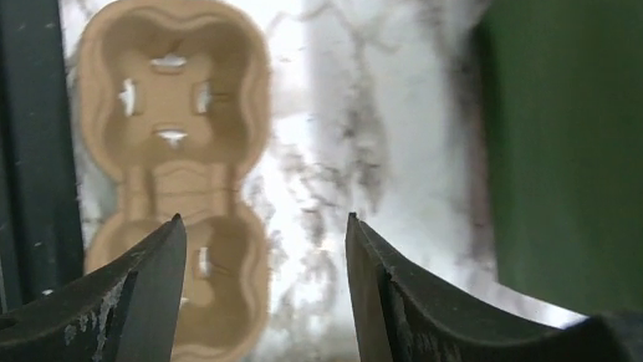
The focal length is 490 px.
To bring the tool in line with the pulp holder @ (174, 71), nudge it left.
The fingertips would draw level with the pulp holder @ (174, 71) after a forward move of 0.164 m.
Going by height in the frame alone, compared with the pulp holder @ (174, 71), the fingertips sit lower.
